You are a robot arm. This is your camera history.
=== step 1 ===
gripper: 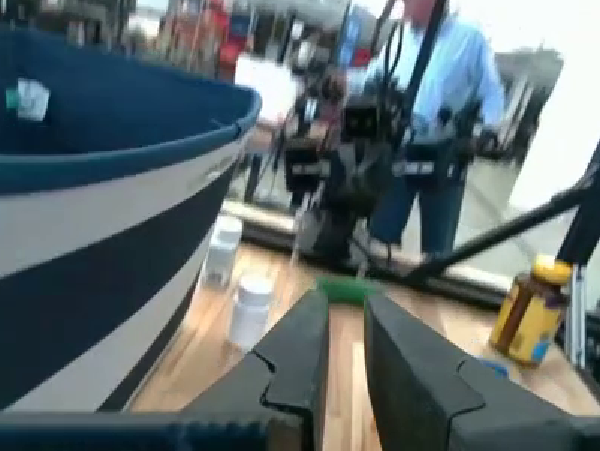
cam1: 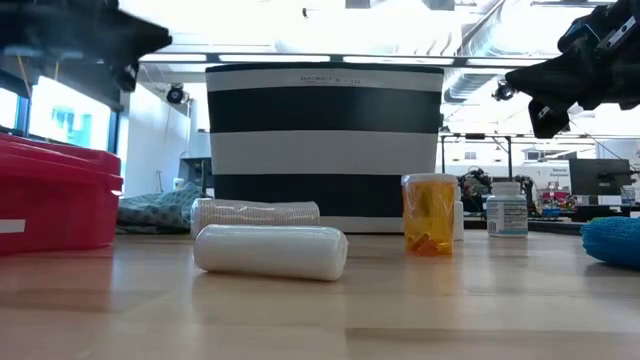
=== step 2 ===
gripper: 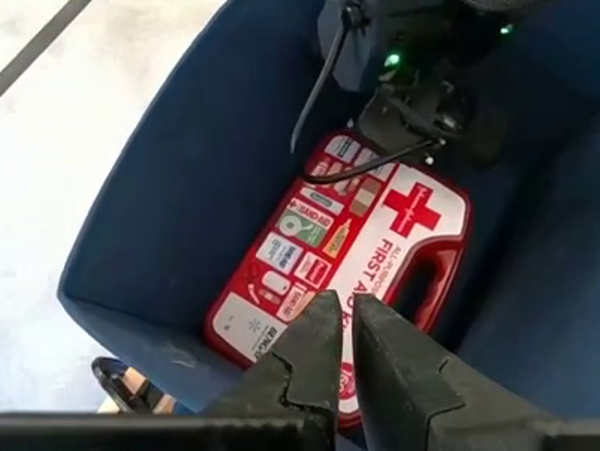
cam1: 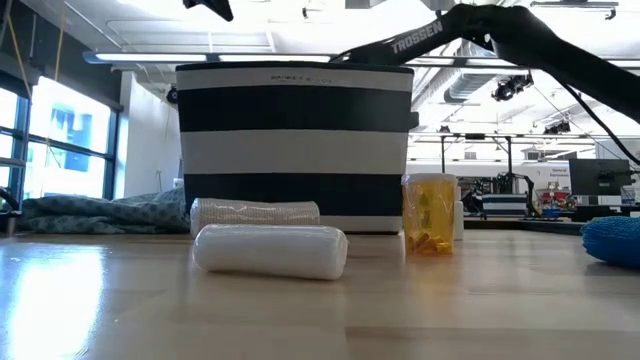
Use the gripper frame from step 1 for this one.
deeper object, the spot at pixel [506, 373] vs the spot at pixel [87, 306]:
The spot at pixel [506, 373].
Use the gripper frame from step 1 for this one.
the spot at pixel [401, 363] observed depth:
7.5 cm.
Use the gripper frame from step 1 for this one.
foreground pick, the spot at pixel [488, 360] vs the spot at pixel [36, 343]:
The spot at pixel [36, 343].
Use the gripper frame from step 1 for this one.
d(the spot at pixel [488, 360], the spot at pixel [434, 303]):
14.8 cm.
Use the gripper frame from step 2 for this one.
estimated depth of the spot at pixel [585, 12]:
36.2 cm.
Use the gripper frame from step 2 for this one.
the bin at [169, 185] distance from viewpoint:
33.1 cm.
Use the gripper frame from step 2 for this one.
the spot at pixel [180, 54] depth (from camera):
166.2 cm.
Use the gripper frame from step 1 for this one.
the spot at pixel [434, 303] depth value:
76.4 cm.
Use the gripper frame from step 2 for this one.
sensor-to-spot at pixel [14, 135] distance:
156.9 cm.
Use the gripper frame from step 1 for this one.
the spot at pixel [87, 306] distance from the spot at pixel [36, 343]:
2.6 cm.
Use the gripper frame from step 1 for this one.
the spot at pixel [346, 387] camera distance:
49.9 cm.
